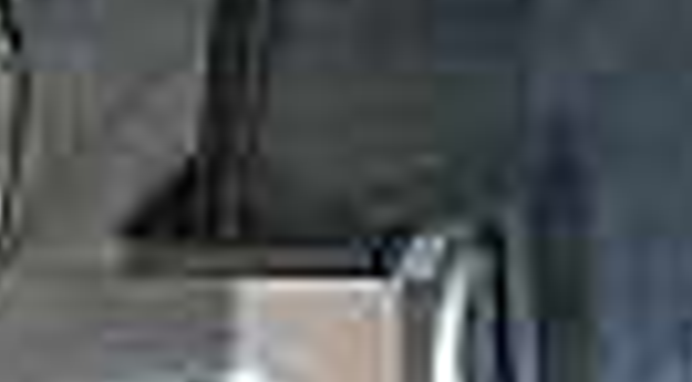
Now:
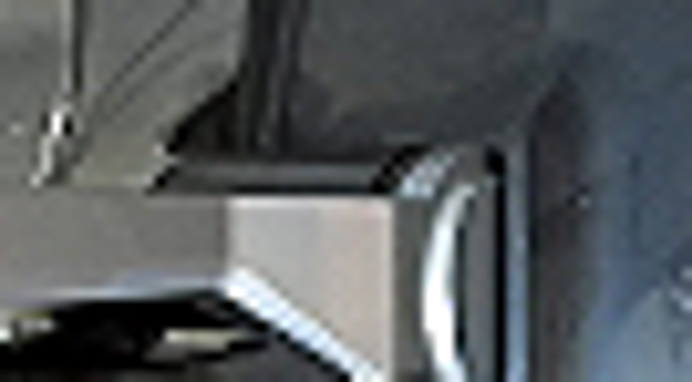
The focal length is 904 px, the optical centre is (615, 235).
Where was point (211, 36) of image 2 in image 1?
[165, 120]
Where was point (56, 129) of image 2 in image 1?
out of view
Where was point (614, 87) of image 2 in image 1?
[610, 155]
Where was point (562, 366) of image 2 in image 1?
out of view
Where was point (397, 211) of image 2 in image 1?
[403, 292]
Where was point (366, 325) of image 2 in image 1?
out of view
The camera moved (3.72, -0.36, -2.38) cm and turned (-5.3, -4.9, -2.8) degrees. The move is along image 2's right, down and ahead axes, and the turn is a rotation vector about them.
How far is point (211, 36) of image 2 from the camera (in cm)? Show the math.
Match in image 1: (165, 120)
Lens distortion: small
Without the rotation = (165, 120) rotated by (5.3, 4.9, 2.8) degrees = (259, 20)
Disparity in x = 259 − 211 = 48 px
Pixels from centre = 259 − 615 = -356 px
Depth = (focal length × move right − pixels from centre × move ahead) / disparity = (904 × 3.72 − (-356) × (-2.38)) / 48 = (3362.88 − 847.28) / 48 = 2515.6 / 48 = 52.4 cm
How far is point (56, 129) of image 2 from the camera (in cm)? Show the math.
Match in image 1: out of view, so can't triangulate
Depth by eye ≈ 55.6 cm
